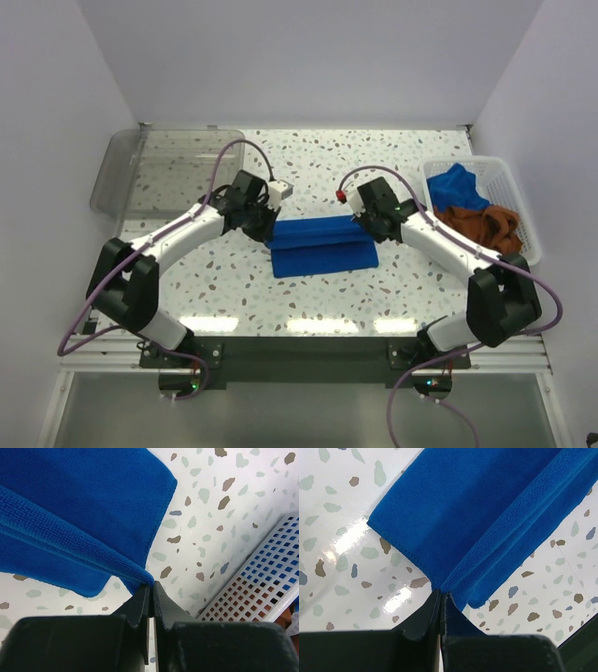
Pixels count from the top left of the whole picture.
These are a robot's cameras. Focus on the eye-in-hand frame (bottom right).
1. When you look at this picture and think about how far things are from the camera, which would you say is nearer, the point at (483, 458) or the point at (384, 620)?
the point at (483, 458)
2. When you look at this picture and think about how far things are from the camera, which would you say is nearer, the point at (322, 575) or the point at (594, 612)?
the point at (322, 575)
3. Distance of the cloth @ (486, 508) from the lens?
20.5 cm
